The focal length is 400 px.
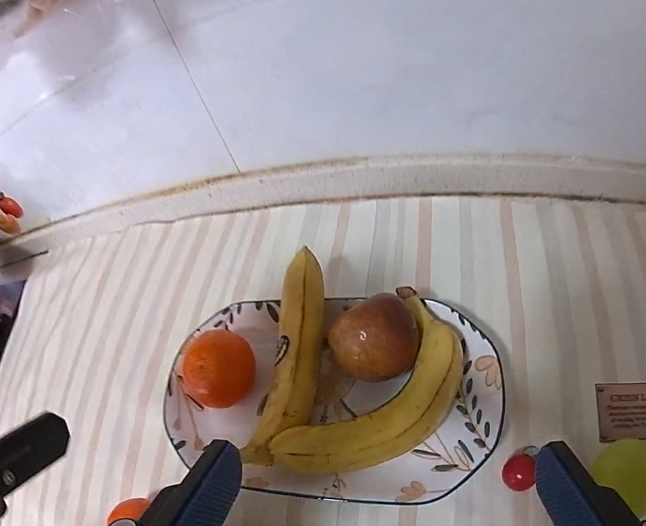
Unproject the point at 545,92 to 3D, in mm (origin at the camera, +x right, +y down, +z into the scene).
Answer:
(188, -163, 300)

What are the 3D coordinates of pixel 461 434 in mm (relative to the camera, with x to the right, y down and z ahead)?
(97, 120, 254)

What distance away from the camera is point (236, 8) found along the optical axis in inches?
11.33

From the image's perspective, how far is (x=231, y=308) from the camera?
360 mm

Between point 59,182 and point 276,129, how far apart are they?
0.343 m

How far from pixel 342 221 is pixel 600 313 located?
0.888 feet

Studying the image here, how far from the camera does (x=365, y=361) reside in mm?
261

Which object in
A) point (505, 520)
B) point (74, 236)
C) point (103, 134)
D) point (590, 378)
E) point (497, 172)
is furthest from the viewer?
point (74, 236)

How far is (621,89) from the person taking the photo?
267 mm

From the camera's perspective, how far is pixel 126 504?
0.850ft

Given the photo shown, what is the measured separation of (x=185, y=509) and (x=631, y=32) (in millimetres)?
402

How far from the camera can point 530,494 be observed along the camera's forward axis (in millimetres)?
222

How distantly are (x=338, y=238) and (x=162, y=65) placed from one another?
0.841ft

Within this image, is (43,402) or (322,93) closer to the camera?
(322,93)

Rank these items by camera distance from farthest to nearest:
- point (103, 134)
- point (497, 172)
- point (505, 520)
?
point (103, 134), point (497, 172), point (505, 520)

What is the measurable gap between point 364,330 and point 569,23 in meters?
0.295

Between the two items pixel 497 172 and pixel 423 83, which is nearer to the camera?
pixel 423 83

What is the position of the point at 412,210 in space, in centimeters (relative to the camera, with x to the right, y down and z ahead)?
(9.0, -5.5, 40.7)

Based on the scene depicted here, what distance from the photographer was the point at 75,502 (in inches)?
12.36

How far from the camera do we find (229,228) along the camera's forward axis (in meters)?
0.470

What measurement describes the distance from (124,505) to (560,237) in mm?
463

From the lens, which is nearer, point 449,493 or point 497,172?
point 449,493

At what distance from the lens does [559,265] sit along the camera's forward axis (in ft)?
1.071
